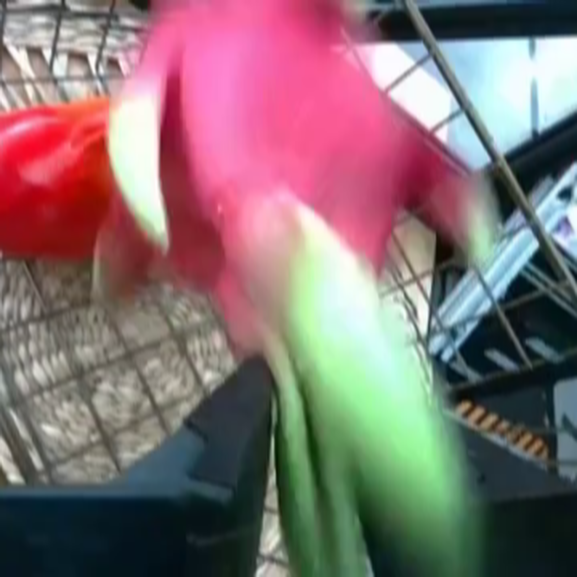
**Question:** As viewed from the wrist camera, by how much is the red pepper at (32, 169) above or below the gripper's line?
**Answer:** up 3.4 cm

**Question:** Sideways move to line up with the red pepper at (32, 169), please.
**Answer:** left 9.3 cm

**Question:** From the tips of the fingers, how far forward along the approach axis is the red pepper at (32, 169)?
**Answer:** ~9.1 cm

